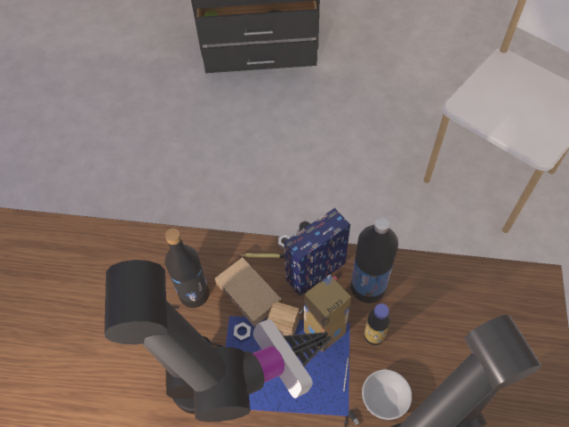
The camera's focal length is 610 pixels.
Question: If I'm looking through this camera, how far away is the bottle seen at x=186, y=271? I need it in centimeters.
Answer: Approximately 134 centimetres.

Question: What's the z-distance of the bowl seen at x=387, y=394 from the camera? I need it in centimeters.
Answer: 137 centimetres from the camera.

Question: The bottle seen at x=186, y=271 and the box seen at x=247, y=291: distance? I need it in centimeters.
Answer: Roughly 20 centimetres.

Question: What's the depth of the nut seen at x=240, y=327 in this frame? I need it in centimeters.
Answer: It's roughly 145 centimetres from the lens.

